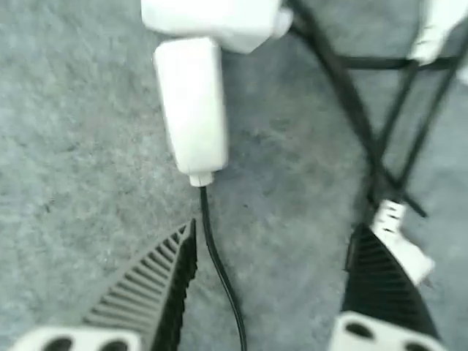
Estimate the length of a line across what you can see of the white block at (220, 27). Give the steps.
True size ≈ 5.9 cm
Endpoints: (146, 27), (289, 27)
Apparent size = 289 − 146 = 143 px
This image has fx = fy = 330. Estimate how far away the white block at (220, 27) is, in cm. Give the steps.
Depth = focal length × true size / apparent size = 330 × 5.9 / 143 = 13.6 cm
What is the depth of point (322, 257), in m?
0.176
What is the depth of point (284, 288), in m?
0.176
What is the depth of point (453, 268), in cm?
19.0
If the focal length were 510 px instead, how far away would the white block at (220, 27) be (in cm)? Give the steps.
Depth = focal length × true size / apparent size = 510 × 5.9 / 143 = 21.0 cm
